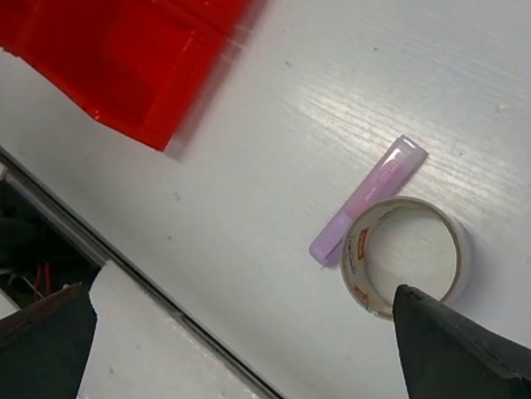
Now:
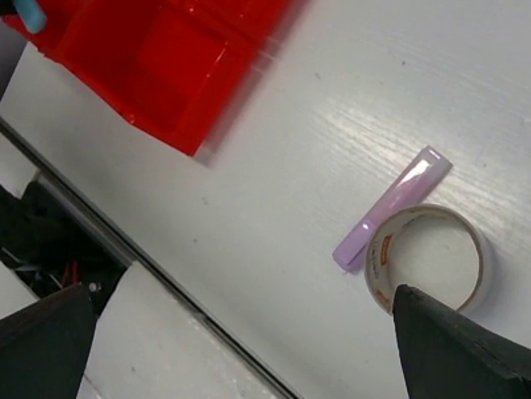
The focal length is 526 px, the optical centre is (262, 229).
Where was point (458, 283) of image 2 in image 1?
[436, 275]
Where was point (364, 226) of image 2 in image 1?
[340, 219]
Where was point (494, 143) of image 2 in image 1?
[469, 131]
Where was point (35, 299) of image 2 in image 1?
[12, 302]
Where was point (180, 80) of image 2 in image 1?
[147, 72]
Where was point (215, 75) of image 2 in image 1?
[182, 66]
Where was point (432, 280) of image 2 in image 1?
[411, 273]
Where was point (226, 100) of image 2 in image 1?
[194, 92]
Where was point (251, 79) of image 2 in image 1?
[220, 69]
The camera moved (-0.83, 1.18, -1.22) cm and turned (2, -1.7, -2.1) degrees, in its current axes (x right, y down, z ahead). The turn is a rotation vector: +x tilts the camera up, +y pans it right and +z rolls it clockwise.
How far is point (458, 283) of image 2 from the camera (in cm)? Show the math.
Match in image 1: (436, 275)
Lens distortion: small
Corrected for the turn = (436, 275) rotated by (-2, 1.7, 2.1) degrees = (452, 301)
Parallax in y = 301 - 283 = 18 px
Pixels from centre = 301 - 229 = 72 px
Depth = (focal length × move down - pixels from centre × move ahead) / parallax = (526 × 1.18 - 72 × (-1.22)) / 18 = (620.68 - (-87.84)) / 18 = 708.52 / 18 = 39.4 cm
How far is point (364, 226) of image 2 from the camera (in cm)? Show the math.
Match in image 1: (340, 219)
Lens distortion: small
Corrected for the turn = (340, 219) rotated by (-2, 1.7, 2.1) degrees = (356, 241)
Parallax in y = 241 - 226 = 15 px
Pixels from centre = 241 - 229 = 12 px
Depth = (focal length × move down - pixels from centre × move ahead) / parallax = (526 × 1.18 - 12 × (-1.22)) / 15 = (620.68 - (-14.64)) / 15 = 635.32 / 15 = 42.4 cm
